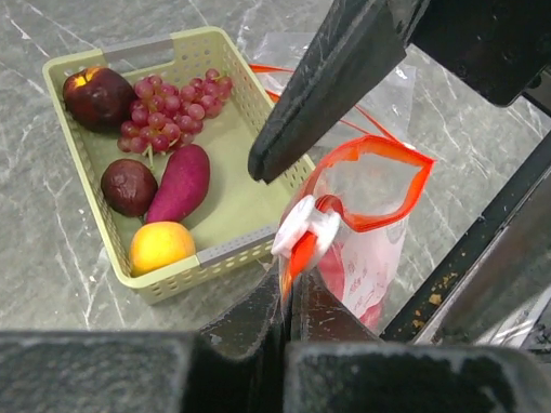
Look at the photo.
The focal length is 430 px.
**is the dark round fruit at [129, 186] thinner than 3 cm across
A: Yes
B: No**
B: No

**Does the dark red apple at [97, 95] fit in 17 cm of space side to side?
A: No
B: Yes**
B: Yes

**How much is the distance from the purple sweet potato at [180, 182] to the dark round fruit at [129, 186]?
A: 2.0 cm
B: 1.2 cm
C: 3.2 cm
D: 5.0 cm**
D: 5.0 cm

**Give the 3D distance separating the orange at [161, 247] and the dark red apple at [97, 95].
A: 18.7 cm
B: 8.8 cm**
A: 18.7 cm

**distance camera the orange at [161, 247]
A: 27.8 cm
B: 39.4 cm
C: 13.9 cm
D: 19.6 cm**
B: 39.4 cm

**Would you say the purple sweet potato at [180, 182] or the pale green tray at [247, 248] is farther from the camera?
A: the pale green tray
B: the purple sweet potato**
B: the purple sweet potato

**At what distance from the camera does the dark red apple at [97, 95] appear?
A: 44.7 cm
B: 92.1 cm**
A: 44.7 cm

